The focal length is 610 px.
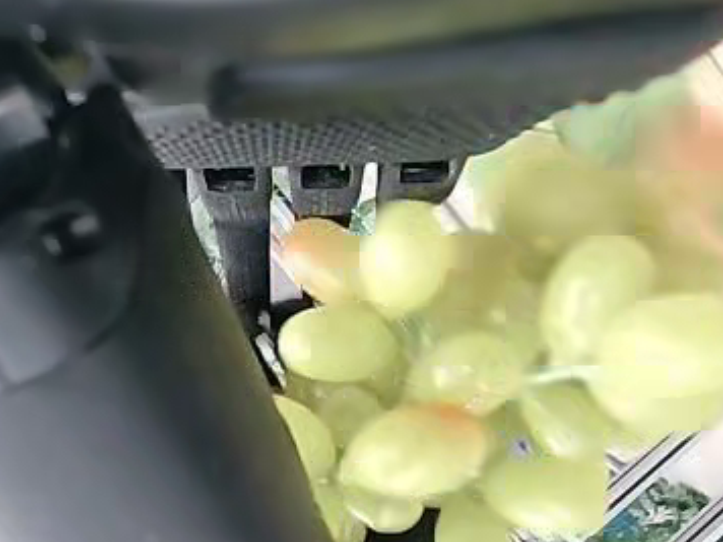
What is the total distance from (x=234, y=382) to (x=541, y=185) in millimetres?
114

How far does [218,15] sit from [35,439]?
0.138 ft

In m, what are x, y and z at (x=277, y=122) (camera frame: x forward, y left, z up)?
(0.069, 0.009, 0.016)

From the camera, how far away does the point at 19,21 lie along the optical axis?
0.049 meters

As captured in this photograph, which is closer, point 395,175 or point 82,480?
point 82,480

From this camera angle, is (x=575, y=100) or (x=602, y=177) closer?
(x=575, y=100)

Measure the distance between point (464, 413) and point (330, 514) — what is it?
0.168 feet

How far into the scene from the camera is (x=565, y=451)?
0.150m

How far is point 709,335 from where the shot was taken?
0.433ft

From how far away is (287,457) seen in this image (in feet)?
0.254

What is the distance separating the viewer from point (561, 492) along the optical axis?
0.156 metres

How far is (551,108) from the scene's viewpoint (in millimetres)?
71

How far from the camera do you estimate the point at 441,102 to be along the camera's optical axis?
0.066 metres

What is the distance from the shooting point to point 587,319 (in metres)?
0.139

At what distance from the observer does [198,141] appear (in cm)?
7.9

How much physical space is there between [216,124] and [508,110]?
1.22 inches

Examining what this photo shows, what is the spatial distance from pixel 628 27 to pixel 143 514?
65 millimetres

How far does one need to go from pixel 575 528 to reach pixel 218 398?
12.6cm

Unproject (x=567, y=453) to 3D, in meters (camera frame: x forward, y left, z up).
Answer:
(0.150, -0.047, -0.043)

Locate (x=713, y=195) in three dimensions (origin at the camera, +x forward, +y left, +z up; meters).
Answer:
(0.225, -0.110, 0.022)

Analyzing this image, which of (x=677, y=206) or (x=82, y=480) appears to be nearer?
(x=82, y=480)
